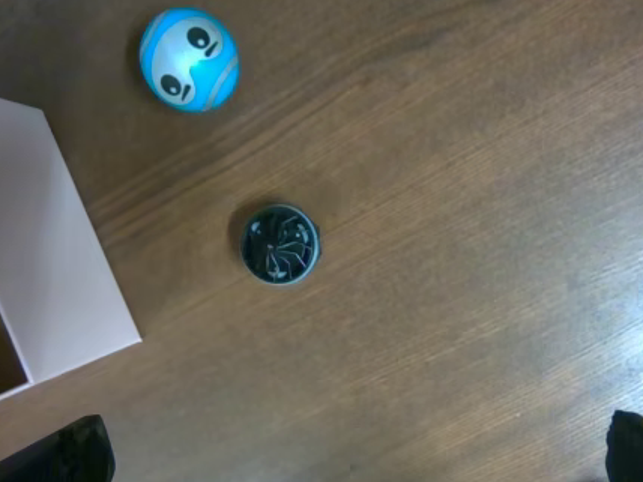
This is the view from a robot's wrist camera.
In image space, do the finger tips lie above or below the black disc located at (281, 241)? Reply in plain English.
In the frame, the finger tips are below the black disc located at (281, 241).
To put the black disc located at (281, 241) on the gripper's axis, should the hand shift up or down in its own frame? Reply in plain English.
Move the gripper down.
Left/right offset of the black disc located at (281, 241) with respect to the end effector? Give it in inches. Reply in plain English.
Best guess: 1.7 inches to the left.
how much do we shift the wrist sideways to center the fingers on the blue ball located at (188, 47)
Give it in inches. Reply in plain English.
Best guess: 3.6 inches to the left.
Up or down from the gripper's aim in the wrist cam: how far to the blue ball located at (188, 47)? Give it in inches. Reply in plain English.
About 2.7 inches up.
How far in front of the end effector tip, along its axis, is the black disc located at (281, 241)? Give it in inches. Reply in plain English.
About 8.7 inches.
